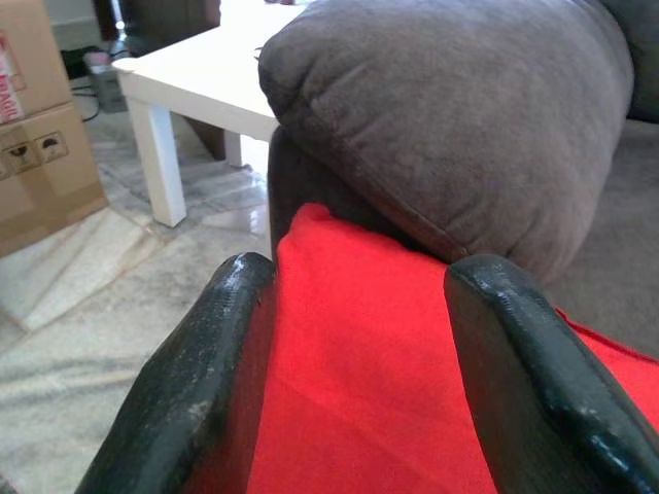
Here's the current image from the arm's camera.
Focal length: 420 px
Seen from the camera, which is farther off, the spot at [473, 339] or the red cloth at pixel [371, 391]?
The red cloth at pixel [371, 391].

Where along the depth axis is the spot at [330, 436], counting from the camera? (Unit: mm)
259 mm.

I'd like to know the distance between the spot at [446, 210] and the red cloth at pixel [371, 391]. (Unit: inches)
4.8 in.

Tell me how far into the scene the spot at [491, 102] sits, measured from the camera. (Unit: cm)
25.8 cm.

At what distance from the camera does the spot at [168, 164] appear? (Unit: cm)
81.8 cm.

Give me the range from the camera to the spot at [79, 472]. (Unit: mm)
565 mm.

